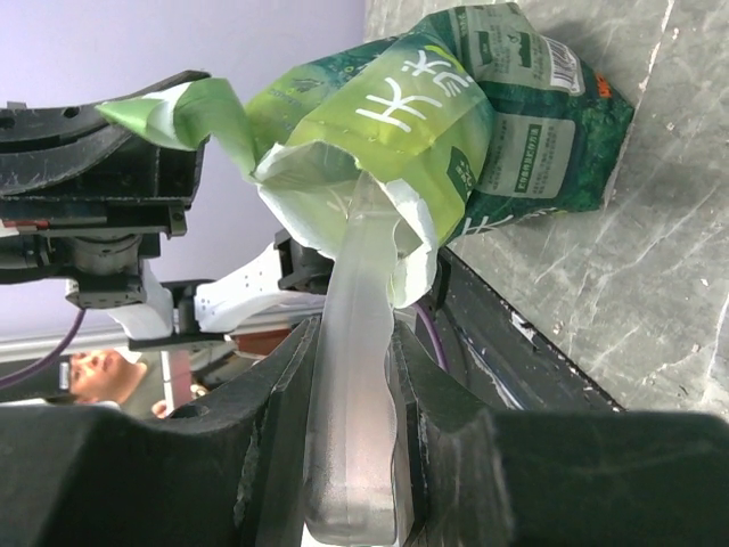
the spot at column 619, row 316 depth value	0.26 m.
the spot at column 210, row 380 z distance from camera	1.38 m.
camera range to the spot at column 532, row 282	0.33 m.
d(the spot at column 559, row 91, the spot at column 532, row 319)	0.17 m.
